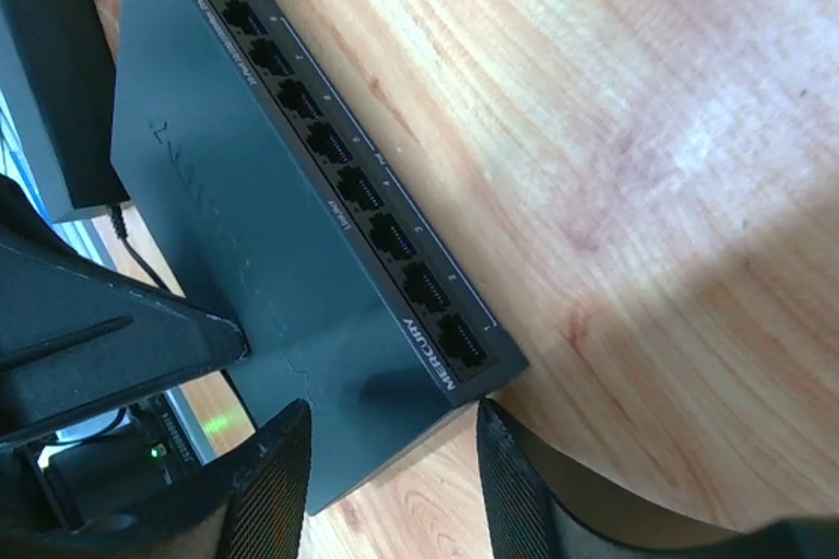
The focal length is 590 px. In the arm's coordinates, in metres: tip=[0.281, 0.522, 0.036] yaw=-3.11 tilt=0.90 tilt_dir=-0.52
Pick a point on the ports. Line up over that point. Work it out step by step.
Ports: at (376, 220)
Going straight down, the gripper lands at: (395, 408)
Offset right in the image ≈ -0.010 m
Offset up in the image ≈ 0.046 m
Image right, in the arm's axes = (cos(yaw), sin(yaw)) = (cos(-3.11), sin(-3.11)) = (-1.000, -0.032)
Image up, in the arm's axes = (-sin(yaw), cos(yaw)) = (0.032, -1.000)
Move = offset right * image right + offset up * image up = -0.010 * (-1.000, -0.032) + 0.046 * (0.032, -1.000) = (0.011, -0.046) m
New position = tip + move = (0.281, 0.522) + (0.011, -0.046) = (0.292, 0.476) m
Distance to move = sqrt(0.011^2 + (-0.046)^2) = 0.047 m
Lined up before moving (within 0.02 m)? 0.047 >= 0.02, so no
